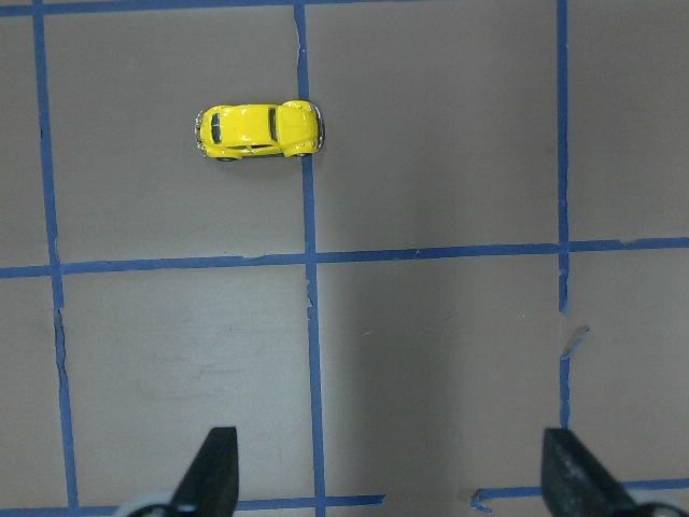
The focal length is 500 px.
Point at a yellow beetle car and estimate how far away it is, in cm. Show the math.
Pixel: (248, 129)
Opposite edges: (195, 134), (323, 127)
Apparent size = sqrt((323 - 195)^2 + (134 - 127)^2) = 128 px
Real size: about 11.5 cm
Distance = focal length * real size / apparent size = 500 * 11.5 / 128 = 44.9 cm
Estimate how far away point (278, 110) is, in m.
0.44
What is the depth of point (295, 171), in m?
0.47
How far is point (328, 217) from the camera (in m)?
0.47
